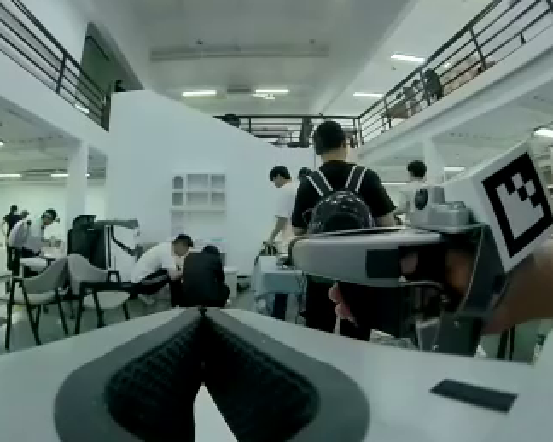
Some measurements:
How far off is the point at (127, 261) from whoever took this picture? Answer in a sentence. The distance between the lens and the point at (127, 261) is 359 cm.
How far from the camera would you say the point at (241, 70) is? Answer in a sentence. The distance from the camera to the point at (241, 70) is 793 cm.
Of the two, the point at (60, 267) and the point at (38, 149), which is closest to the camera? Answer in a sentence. Between the point at (60, 267) and the point at (38, 149), the one more in the foreground is the point at (60, 267).
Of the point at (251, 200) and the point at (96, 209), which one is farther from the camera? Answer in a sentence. Looking at the point at (96, 209) and the point at (251, 200), the one further back is the point at (96, 209).
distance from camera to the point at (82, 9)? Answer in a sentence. The distance between the lens and the point at (82, 9) is 315 cm.
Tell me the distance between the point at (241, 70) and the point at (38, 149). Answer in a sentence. The vector from the point at (241, 70) to the point at (38, 149) has a length of 685 cm.
